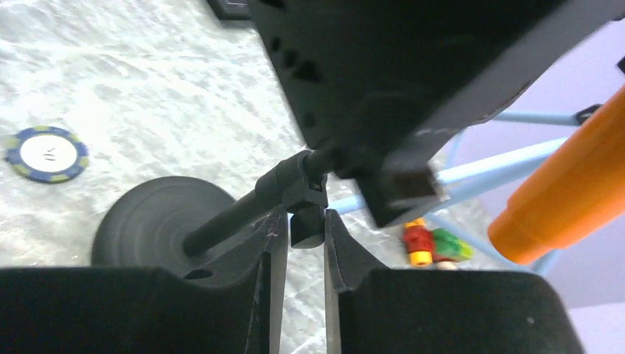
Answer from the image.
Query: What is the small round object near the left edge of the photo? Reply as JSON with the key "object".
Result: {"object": "poker chip"}
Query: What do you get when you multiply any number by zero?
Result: Multiplying any number by zero gives zero.
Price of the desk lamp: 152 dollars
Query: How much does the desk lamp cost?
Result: 152 dollars
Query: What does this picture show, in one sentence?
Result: A black gripper is closed around part of a black rod-like object above a pale speckled surface, with a small disc, some light blue bars and an orange cylindrical object around it.
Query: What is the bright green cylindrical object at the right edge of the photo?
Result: The cylindrical object at the right edge is orange, not green, and I can't tell exactly what it is.
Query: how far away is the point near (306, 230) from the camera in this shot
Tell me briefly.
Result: That's 0.137m.
